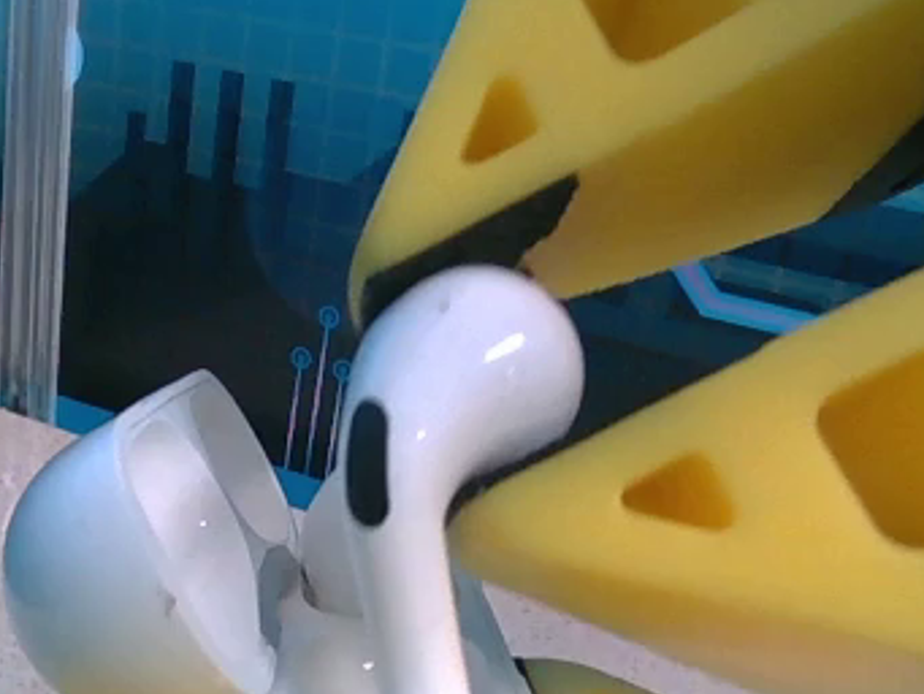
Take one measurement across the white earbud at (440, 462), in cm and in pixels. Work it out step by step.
Actual size ≈ 2.7 cm
Edge pixels: (375, 667), (503, 270)
Size in pixels = sqrt((503 - 375)^2 + (667 - 270)^2) = 417 px
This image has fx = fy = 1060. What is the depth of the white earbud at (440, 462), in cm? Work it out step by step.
Distance from the camera = focal length * actual size / size in pixels = 1060 * 2.7 / 417 = 6.9 cm
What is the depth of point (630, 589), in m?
0.065
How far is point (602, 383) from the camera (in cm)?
74.5
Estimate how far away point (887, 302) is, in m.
0.062
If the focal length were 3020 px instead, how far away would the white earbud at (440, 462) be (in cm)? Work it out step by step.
Distance from the camera = focal length * actual size / size in pixels = 3020 * 2.7 / 417 = 19.6 cm
